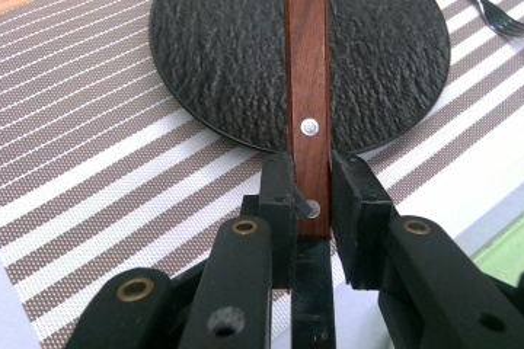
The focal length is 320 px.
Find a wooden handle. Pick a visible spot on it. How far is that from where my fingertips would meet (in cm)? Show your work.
Where the fingertips would meet: pixel (307, 180), depth ≈ 11.2 cm
Wooden handle: pixel (307, 83), depth ≈ 9.7 cm
Forward = object depth - fingertip depth = 9.7 - 11.2 = -1.5 cm
Right of the fingertips ≈ -0.1 cm
Down from the fingertips ≈ -3.0 cm
Straight-line distance = √(forward² + right² + down²) = √((-1.5)² + (-0.1)² + (-3.0)²) = 3.4 cm
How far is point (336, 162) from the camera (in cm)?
9.7
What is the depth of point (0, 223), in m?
0.18
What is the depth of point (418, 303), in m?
0.06
